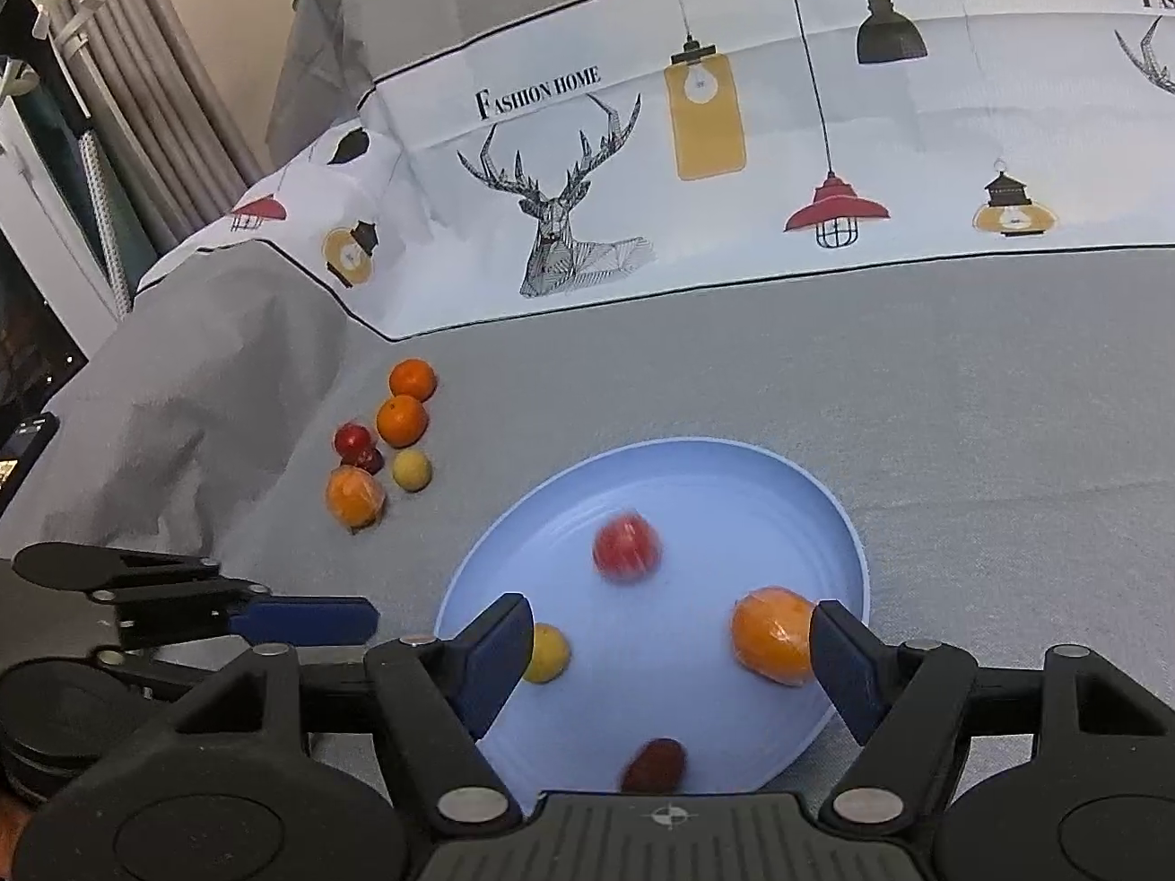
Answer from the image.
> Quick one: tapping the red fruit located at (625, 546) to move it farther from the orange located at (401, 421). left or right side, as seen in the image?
left
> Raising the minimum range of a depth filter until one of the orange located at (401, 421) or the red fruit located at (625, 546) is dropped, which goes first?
the red fruit
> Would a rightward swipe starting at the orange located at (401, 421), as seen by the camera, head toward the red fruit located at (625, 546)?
yes
